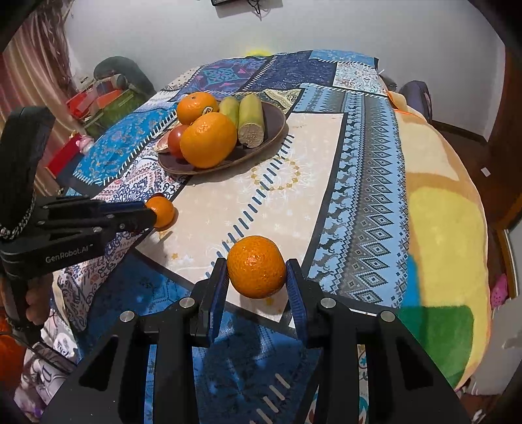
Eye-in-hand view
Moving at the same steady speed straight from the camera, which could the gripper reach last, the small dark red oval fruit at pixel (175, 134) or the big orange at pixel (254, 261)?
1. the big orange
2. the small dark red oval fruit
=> 2
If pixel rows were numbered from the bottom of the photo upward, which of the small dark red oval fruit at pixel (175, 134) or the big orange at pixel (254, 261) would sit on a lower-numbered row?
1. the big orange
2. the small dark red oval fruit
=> 1
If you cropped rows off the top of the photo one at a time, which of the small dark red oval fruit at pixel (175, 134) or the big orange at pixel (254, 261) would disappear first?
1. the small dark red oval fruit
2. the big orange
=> 1
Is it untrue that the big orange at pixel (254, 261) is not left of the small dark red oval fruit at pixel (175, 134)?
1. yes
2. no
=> 2
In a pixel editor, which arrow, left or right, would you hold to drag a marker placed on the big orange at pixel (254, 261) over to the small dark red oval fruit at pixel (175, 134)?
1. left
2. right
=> 1
